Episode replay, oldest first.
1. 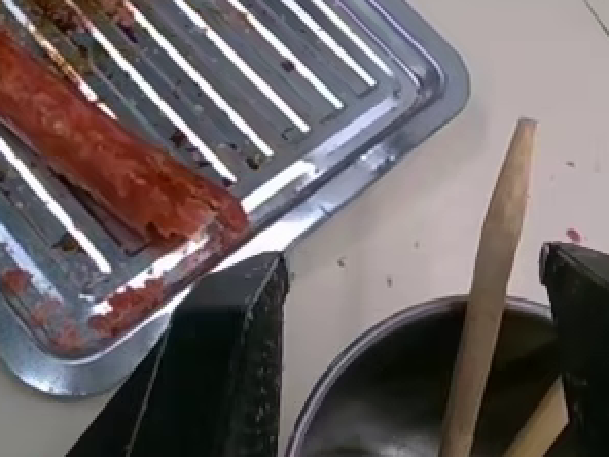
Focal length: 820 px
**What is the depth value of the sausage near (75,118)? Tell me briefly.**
I'd estimate 200 mm.

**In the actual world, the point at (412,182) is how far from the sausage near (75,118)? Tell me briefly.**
Just about 94 mm.

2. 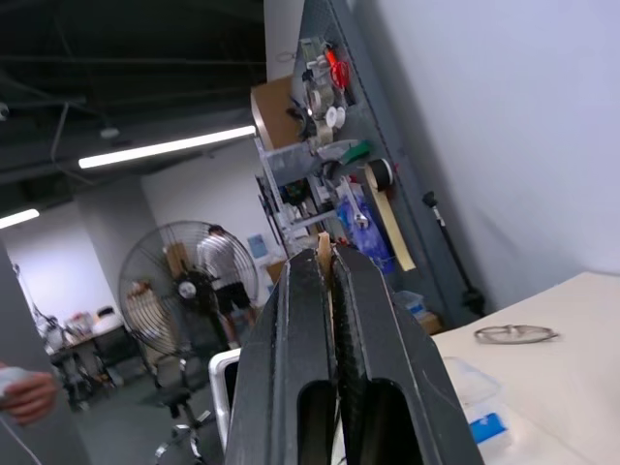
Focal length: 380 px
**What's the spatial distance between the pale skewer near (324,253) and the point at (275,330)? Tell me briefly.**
They're about 28 mm apart.

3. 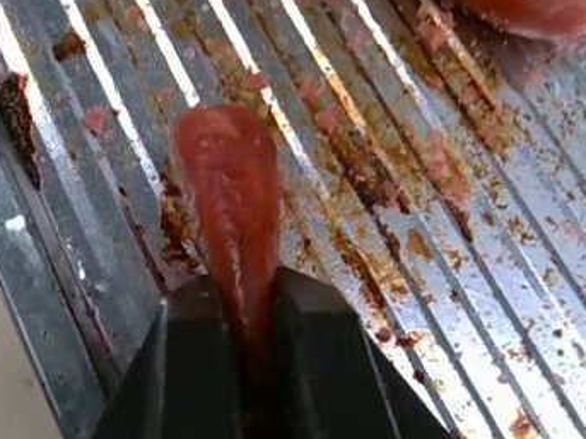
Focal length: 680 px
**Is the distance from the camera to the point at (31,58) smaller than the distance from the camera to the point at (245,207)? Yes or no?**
No

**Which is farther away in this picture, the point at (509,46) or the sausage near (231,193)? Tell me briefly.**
It's the point at (509,46).

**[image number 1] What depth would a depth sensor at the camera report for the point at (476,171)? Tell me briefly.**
It's about 242 mm away.

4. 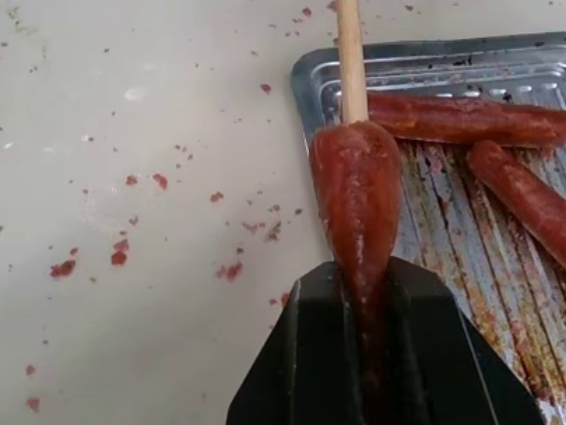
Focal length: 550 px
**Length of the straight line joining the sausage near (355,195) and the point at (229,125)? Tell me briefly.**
Somewhere around 129 mm.

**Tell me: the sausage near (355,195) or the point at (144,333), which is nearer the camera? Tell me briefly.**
Looks like the sausage near (355,195).

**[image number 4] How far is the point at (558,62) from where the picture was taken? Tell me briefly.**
That's 235 mm.

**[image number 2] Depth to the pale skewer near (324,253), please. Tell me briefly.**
91 mm from the camera.

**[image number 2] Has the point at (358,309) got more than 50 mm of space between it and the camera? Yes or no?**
Yes

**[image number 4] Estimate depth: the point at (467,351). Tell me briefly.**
I'd say 66 mm.

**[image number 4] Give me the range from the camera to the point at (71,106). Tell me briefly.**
209 mm, roughly.

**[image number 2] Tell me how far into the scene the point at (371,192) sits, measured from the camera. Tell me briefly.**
Roughly 1380 mm.

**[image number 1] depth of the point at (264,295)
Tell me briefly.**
Estimated at 88 mm.

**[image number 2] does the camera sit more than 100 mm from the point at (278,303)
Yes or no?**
No

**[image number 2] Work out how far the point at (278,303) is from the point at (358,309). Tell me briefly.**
Best guess: 16 mm.

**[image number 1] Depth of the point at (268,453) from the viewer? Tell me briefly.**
85 mm or so.

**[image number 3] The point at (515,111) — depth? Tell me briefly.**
Its depth is about 135 mm.

